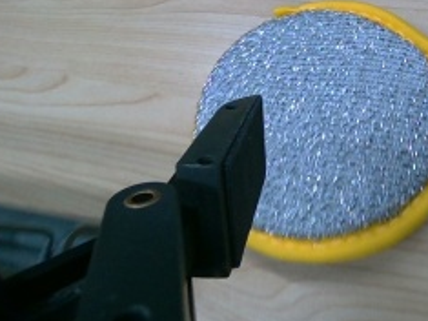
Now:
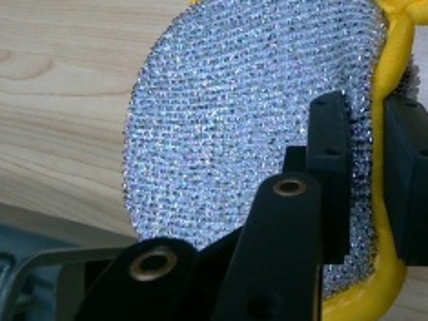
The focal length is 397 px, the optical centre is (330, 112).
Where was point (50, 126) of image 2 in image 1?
[65, 133]
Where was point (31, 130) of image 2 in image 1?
[46, 137]
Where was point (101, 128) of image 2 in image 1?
[115, 133]
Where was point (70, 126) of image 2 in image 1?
[84, 133]
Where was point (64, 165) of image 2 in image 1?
[79, 167]
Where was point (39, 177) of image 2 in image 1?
[54, 179]
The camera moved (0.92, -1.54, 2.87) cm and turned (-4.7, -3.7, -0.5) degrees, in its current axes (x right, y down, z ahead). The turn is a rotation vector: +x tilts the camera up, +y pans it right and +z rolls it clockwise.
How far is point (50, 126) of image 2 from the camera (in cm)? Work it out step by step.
In image 1: (65, 133)
Lens distortion: small
With the camera's turn undone = (65, 133) rotated by (4.7, 3.7, 0.5) degrees = (101, 98)
Disparity in x = 101 − 50 = 51 px
Pixels from centre = 101 − 330 = -229 px
Depth = (focal length × move right − pixels from centre × move ahead) ÷ disparity = (397 × 0.92 − (-229) × 2.87) ÷ 51 = (365.24 − (-657.23)) ÷ 51 = 1022.47 ÷ 51 = 20.0 cm
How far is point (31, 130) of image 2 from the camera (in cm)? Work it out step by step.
In image 1: (46, 137)
Lens distortion: small
With the camera's turn undone = (46, 137) rotated by (4.7, 3.7, 0.5) degrees = (83, 102)
Disparity in x = 83 − 31 = 52 px
Pixels from centre = 83 − 330 = -247 px
Depth = (focal length × move right − pixels from centre × move ahead) ÷ disparity = (397 × 0.92 − (-247) × 2.87) ÷ 52 = (365.24 − (-708.89)) ÷ 52 = 1074.13 ÷ 52 = 20.7 cm
